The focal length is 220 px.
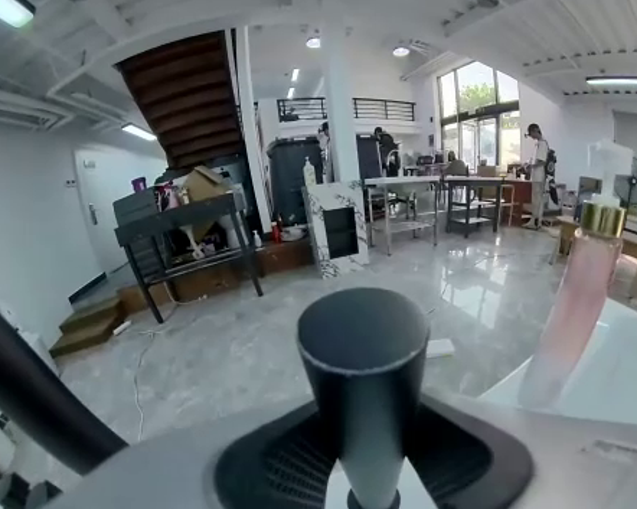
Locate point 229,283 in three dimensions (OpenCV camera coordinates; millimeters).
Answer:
(-905, 275, 2185)

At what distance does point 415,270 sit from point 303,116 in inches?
289.06

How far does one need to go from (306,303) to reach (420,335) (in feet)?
5.176

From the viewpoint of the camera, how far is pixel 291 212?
2.402 meters

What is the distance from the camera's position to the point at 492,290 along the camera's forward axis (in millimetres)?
1249

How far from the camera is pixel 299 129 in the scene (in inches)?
271.98

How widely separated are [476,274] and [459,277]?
0.562 feet

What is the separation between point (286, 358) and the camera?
108.0 centimetres

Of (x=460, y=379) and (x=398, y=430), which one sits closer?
(x=398, y=430)

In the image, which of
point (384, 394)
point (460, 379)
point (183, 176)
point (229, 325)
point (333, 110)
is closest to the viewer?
point (384, 394)

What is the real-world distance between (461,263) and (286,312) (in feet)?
5.337

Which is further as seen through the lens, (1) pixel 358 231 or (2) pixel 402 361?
(1) pixel 358 231

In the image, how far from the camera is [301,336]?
0.221 feet

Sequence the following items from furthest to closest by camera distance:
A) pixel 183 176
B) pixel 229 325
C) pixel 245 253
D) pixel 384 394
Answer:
pixel 183 176
pixel 245 253
pixel 229 325
pixel 384 394

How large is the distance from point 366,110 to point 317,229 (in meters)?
6.289

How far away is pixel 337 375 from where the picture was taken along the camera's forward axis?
5.8cm

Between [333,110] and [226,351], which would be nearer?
[226,351]

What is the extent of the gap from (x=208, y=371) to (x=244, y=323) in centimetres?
44.4

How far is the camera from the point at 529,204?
2.598m

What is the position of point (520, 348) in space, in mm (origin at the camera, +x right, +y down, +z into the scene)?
(991, 445, 720)

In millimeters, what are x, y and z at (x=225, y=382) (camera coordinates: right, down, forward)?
(-499, 631, 982)

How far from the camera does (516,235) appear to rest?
7.469ft

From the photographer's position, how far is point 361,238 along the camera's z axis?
1912 mm
